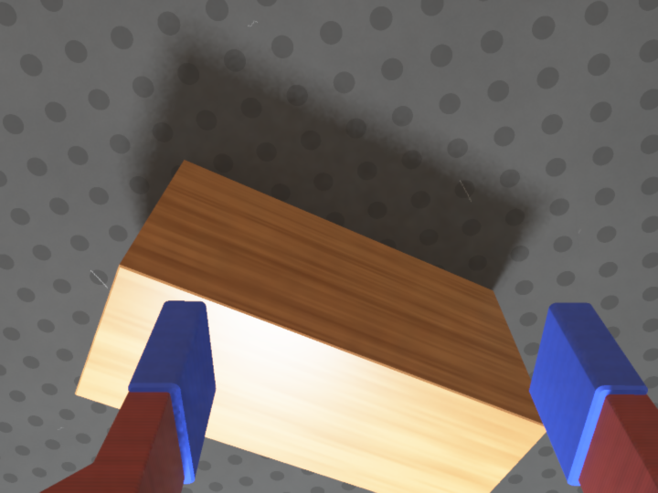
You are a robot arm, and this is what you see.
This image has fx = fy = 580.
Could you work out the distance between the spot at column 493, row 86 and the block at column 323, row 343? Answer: about 11.6 centimeters
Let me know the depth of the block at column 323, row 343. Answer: about 17.3 centimeters
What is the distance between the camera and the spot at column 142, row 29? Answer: about 20.6 centimeters
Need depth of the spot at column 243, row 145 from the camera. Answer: about 22.7 centimeters
